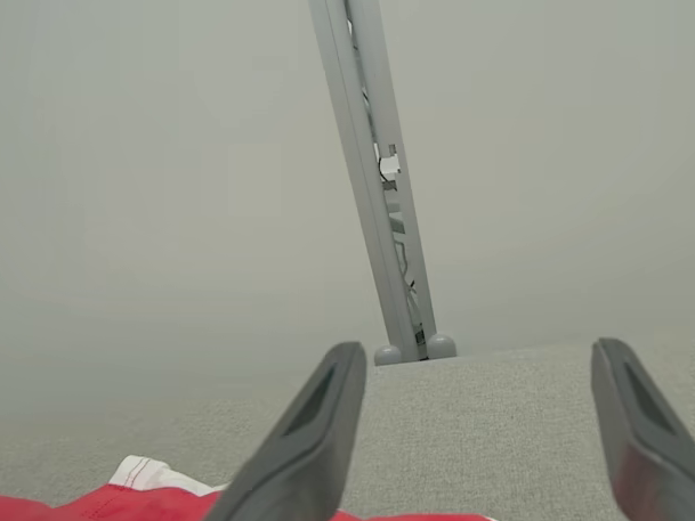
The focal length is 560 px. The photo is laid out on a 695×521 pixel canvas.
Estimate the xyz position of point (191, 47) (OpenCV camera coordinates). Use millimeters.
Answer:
(-171, -240, 681)

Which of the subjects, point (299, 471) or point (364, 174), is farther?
point (364, 174)

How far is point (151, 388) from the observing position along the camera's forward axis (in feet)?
2.81

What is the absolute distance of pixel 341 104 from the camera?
0.67 meters

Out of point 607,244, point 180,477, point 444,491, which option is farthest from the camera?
point 607,244

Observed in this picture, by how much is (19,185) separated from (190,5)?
31.7cm

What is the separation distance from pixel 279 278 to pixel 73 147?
285 millimetres

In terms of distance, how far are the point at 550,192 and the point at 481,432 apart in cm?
41.0

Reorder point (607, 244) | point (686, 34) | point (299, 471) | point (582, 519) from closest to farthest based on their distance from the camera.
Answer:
1. point (299, 471)
2. point (582, 519)
3. point (686, 34)
4. point (607, 244)

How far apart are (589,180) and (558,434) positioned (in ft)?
1.38

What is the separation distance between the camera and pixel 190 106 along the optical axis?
0.71 metres

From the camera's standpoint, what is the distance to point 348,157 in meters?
0.69

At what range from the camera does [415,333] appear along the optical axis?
0.78 m

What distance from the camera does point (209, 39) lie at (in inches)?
26.50

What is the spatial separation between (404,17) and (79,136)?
411 mm

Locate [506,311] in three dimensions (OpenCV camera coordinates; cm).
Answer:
(21.2, 7.0, 73.8)

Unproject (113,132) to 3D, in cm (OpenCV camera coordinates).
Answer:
(-27.0, -15.1, 73.6)

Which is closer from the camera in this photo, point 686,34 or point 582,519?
point 582,519

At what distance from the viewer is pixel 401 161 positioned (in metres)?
0.69

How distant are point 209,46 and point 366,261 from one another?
1.004 feet

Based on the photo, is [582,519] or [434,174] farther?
[434,174]

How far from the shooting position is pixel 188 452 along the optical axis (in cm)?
40.4

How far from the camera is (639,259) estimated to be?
26.33 inches
